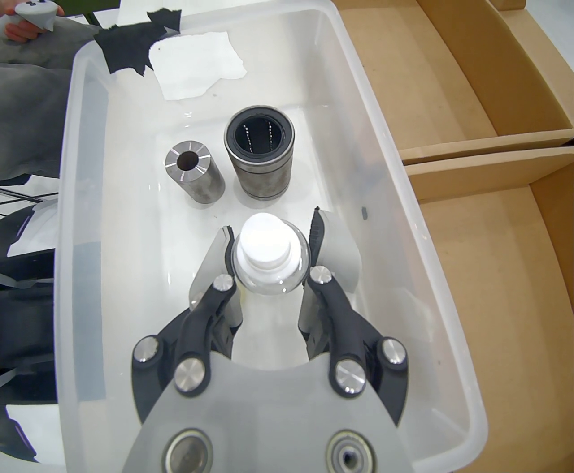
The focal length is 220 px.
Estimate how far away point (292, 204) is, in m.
0.217
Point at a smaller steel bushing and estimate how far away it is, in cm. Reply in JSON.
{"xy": [193, 177], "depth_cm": 16.9}
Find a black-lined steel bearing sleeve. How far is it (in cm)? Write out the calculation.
Pixel: (261, 157)
Opposite edges: (226, 149), (292, 155)
Apparent size = √((292 - 226)² + (155 - 149)²) = 66 px
Actual size ≈ 4.7 cm
Depth = focal length · actual size / apparent size = 220 · 4.7 / 66 = 15.7 cm
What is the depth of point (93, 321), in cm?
11.5
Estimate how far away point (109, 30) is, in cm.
14.1
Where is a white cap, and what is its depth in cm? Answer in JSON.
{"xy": [265, 250], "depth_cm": 9.0}
